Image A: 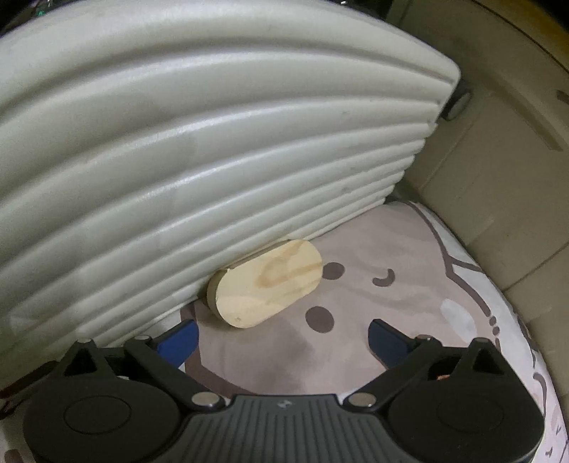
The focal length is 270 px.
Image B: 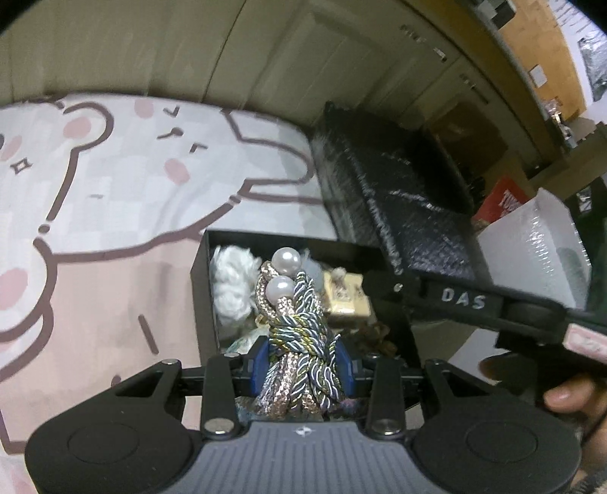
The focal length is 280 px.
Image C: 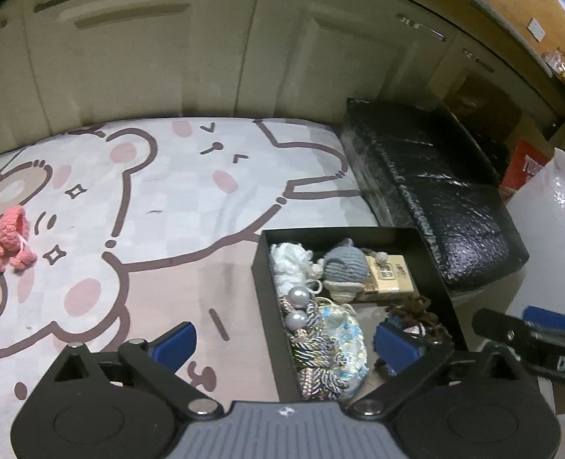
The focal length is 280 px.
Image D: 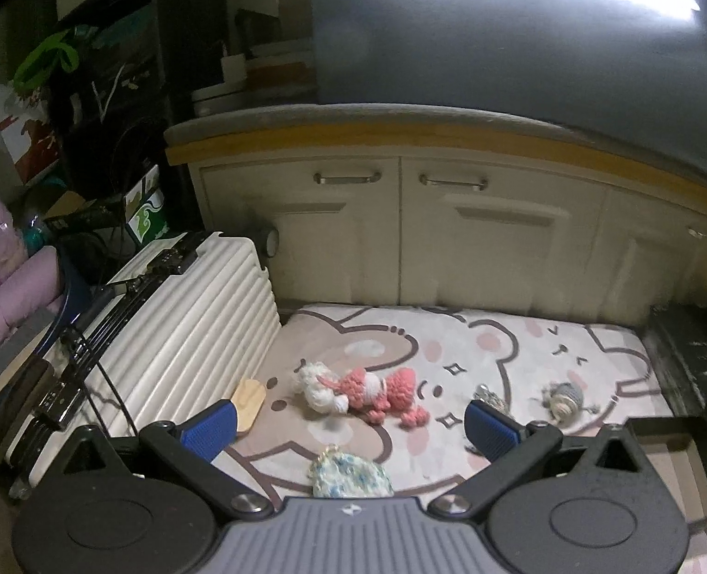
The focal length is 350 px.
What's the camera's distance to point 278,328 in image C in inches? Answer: around 8.9 inches
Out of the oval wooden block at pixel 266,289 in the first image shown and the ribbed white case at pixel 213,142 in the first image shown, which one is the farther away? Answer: the oval wooden block
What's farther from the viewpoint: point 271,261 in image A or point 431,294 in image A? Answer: point 431,294 in image A
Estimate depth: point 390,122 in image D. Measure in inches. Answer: around 17.3 inches
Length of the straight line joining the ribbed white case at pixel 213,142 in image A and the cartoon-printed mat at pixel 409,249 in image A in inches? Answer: around 10.0 inches
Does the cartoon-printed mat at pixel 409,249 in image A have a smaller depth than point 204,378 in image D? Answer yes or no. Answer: yes
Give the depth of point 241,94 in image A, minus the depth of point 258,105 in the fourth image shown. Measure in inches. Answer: -19.4 inches
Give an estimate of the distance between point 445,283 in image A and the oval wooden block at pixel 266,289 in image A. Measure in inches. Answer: around 8.4 inches
